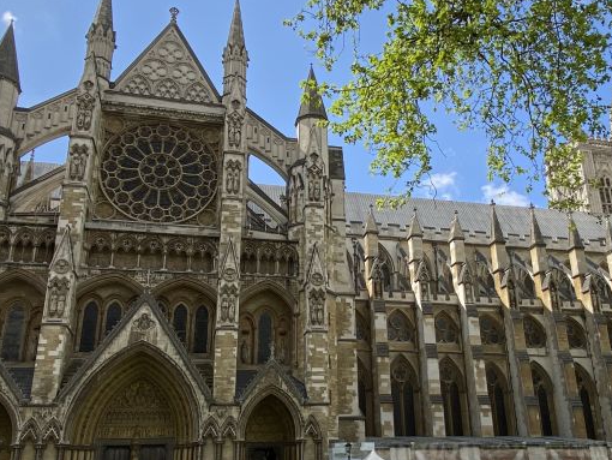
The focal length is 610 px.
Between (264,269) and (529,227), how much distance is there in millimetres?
35926

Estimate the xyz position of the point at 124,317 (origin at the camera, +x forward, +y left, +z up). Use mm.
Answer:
(25867, 7533, -3696)

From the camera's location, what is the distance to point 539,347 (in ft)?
143

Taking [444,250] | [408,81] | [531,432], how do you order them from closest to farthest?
1. [408,81]
2. [531,432]
3. [444,250]

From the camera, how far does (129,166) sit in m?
30.9

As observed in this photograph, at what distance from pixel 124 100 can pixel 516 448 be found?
2630 centimetres

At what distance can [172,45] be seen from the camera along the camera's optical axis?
3460cm

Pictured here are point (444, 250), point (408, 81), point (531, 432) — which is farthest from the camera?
point (444, 250)

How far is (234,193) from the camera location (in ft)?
96.2

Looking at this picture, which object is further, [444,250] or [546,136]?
[444,250]

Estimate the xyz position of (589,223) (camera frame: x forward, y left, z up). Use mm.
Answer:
(58384, -28257, 595)

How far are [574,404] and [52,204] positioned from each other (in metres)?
36.5

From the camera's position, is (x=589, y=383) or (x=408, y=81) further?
(x=589, y=383)

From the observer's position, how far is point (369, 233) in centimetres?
4462

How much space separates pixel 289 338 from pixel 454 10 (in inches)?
786

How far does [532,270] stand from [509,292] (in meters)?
5.41

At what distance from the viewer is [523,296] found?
46.0 meters

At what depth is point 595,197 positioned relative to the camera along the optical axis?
62470mm

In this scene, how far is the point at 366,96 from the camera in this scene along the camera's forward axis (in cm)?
1218

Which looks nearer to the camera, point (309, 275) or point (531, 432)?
point (309, 275)

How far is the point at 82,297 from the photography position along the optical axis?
27663mm

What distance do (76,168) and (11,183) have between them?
136 inches

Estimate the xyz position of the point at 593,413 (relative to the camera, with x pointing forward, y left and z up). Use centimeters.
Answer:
(4254, -2119, -1354)
